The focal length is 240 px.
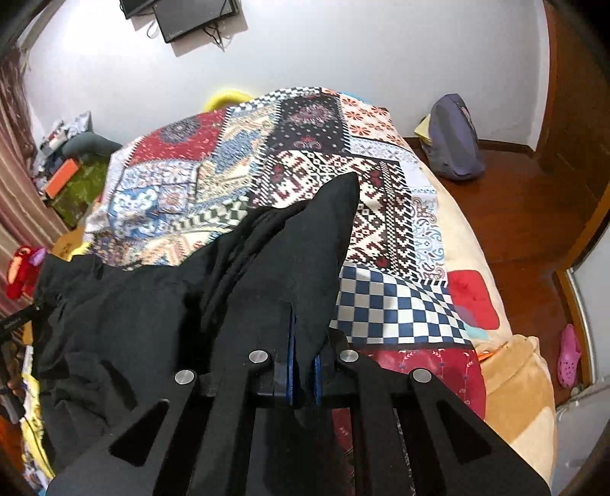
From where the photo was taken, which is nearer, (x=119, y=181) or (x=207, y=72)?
(x=119, y=181)

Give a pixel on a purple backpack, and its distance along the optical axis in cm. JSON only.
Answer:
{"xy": [453, 137], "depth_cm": 88.4}

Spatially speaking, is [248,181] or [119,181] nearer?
[248,181]

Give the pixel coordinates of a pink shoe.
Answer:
(570, 355)

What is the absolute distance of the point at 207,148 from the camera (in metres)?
0.480

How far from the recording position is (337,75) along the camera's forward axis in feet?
3.081

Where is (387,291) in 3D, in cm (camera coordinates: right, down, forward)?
(9.3, 4.1, 23.0)

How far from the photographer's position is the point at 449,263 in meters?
0.278

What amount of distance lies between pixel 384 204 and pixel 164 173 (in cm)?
45.2

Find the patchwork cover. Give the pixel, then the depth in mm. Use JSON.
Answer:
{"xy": [313, 152], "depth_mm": 358}

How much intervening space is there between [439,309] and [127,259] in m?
0.455

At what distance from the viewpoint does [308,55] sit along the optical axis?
85.7 centimetres

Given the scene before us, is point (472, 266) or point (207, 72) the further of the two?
point (207, 72)

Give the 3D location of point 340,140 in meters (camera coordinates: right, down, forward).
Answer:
(0.073, -0.196, 0.374)

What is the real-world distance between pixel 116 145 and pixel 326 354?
1.807 metres

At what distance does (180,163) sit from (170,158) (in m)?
0.036

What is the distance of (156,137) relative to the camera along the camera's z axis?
1.579ft

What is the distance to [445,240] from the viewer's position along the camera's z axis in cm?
29.7

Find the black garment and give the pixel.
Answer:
[228, 275]

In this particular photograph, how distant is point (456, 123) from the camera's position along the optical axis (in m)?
0.856

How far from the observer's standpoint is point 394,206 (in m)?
0.321
